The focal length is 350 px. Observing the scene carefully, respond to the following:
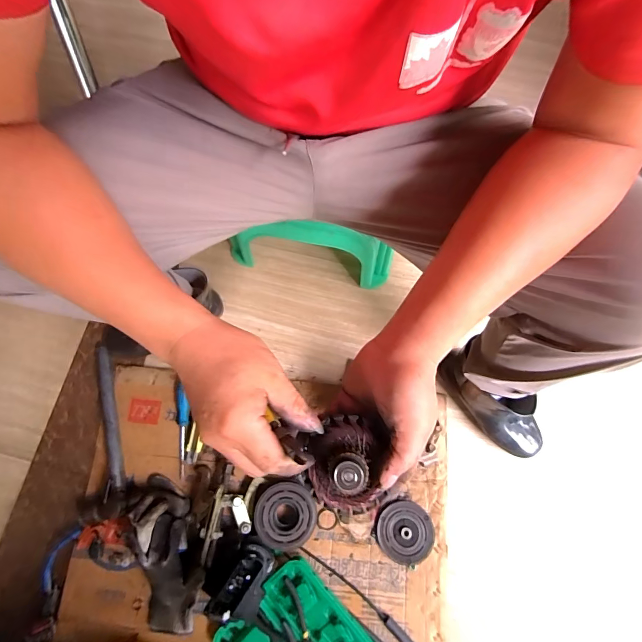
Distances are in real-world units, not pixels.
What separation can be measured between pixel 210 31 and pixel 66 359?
78.3 cm

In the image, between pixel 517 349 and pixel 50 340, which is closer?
pixel 517 349

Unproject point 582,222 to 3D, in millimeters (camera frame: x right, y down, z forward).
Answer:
(200, -75, 267)

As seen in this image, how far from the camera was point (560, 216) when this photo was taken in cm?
26.1

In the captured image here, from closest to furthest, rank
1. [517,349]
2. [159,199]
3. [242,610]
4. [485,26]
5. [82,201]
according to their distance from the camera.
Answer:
[485,26]
[82,201]
[159,199]
[517,349]
[242,610]

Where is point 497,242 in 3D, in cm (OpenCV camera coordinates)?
(13.7, -6.1, 27.0)

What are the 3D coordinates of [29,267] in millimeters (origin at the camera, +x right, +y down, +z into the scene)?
(-201, -37, 241)

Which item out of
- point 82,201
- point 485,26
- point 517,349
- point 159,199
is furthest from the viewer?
point 517,349

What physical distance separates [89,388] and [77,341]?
0.401ft

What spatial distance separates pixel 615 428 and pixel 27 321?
1860 mm

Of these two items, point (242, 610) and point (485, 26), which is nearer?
point (485, 26)

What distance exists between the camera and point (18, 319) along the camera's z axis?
0.765 m

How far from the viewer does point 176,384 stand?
2.401ft

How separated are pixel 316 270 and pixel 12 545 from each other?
79.6 centimetres

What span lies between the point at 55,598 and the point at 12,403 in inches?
14.88

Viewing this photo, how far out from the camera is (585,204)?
25.9 centimetres

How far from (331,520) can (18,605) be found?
23.13 inches

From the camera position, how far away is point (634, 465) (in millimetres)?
1237

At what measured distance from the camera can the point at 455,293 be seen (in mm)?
273

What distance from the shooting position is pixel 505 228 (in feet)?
0.877

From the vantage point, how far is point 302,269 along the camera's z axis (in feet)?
2.623

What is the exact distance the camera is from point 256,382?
0.246 m

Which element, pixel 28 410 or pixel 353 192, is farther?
pixel 28 410
